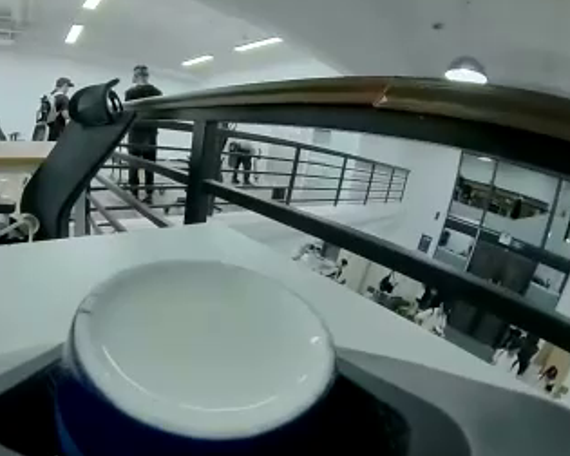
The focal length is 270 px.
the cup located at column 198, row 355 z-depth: 7 centimetres.
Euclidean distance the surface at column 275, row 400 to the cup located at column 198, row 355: 2 centimetres.
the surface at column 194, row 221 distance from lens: 70 centimetres.
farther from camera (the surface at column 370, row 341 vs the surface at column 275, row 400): The surface at column 370, row 341.
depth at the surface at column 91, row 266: 21 centimetres.
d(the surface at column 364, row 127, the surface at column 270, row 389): 40 centimetres.
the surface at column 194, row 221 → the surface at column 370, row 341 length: 58 centimetres.
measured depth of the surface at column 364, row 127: 40 centimetres.
